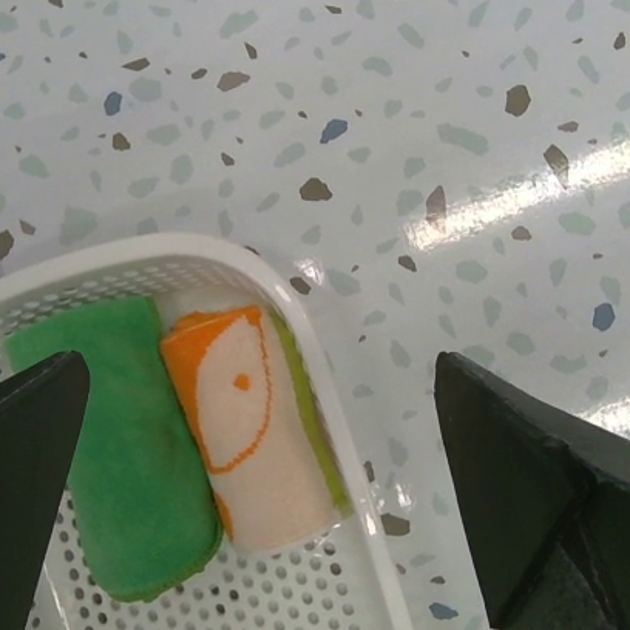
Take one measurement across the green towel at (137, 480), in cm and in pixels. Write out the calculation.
Physical size ~ 15.1 cm
Endpoints: (73, 309), (177, 583)
Apparent size = sqrt((177 - 73)**2 + (583 - 309)**2) = 293 px
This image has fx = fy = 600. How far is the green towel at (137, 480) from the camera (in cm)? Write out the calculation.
Depth = focal length * physical size / apparent size = 600 * 15.1 / 293 = 30.9 cm
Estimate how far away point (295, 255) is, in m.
0.369
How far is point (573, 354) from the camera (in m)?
0.343
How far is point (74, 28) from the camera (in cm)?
39.8
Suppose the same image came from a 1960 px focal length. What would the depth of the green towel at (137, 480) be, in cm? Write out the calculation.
Depth = focal length * physical size / apparent size = 1960 * 15.1 / 293 = 101.0 cm
